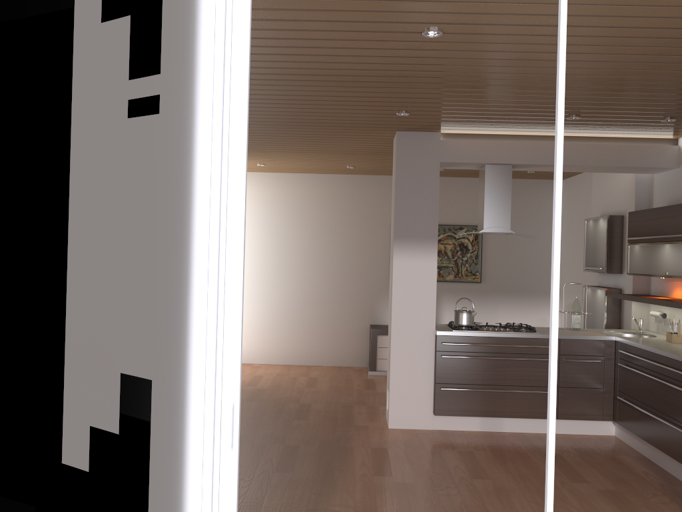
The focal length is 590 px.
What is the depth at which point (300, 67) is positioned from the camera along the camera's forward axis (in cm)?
362

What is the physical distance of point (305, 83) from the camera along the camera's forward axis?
12.9 feet

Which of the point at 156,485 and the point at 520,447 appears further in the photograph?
the point at 520,447

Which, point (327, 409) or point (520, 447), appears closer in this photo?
point (520, 447)

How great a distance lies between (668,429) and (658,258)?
4.82 ft

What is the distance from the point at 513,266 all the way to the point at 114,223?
279 inches

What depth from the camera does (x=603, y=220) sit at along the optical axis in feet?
20.3

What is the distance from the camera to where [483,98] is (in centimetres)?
420

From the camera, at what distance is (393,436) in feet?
16.8

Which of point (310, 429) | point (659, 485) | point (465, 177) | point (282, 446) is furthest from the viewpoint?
point (465, 177)

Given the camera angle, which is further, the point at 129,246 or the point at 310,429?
the point at 310,429

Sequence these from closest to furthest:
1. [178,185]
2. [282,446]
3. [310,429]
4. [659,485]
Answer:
1. [178,185]
2. [659,485]
3. [282,446]
4. [310,429]

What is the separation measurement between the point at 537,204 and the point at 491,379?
12.4 ft

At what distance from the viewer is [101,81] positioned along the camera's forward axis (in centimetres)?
194

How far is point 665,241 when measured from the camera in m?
4.93

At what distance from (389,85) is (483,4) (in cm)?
132

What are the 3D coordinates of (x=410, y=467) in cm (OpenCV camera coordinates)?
(52, 157, 438)

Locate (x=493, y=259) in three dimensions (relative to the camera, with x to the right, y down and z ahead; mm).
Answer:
(2133, 51, 8277)

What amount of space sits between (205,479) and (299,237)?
6.47m

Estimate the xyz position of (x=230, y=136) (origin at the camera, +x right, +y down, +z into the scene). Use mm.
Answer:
(-366, -397, 1962)

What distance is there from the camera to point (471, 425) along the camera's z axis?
536 centimetres

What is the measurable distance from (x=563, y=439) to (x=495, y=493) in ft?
5.07

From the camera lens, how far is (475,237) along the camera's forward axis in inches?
326
